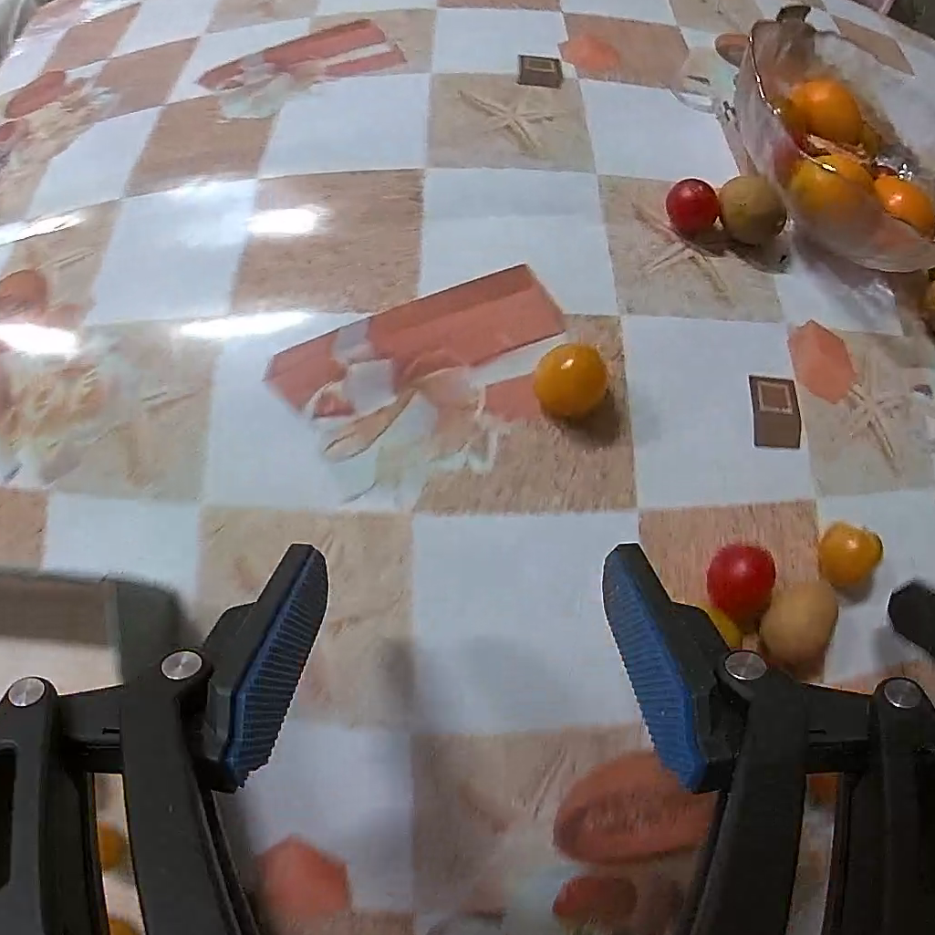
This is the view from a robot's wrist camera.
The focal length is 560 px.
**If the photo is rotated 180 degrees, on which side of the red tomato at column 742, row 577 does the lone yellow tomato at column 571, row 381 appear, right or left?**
right

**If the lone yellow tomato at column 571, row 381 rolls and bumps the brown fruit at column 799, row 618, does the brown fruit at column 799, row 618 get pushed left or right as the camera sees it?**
right

